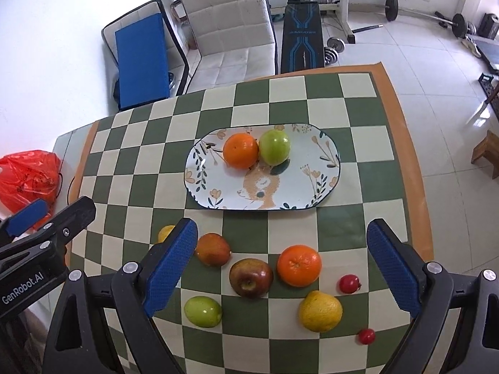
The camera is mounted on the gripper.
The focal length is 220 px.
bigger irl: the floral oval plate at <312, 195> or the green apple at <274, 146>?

The floral oval plate

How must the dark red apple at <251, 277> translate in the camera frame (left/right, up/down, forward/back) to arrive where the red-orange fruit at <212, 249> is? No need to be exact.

Left by 2 inches, up by 1 inch and forward by 1 inch

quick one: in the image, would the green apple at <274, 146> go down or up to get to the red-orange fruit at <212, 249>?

Down

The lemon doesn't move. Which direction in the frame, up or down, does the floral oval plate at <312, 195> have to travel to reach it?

Down

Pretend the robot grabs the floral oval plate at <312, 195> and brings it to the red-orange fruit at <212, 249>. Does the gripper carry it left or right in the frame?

Left

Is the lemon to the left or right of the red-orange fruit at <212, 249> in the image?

Right

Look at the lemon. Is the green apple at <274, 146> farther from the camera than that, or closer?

Farther

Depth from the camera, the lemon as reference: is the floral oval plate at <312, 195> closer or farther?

Farther

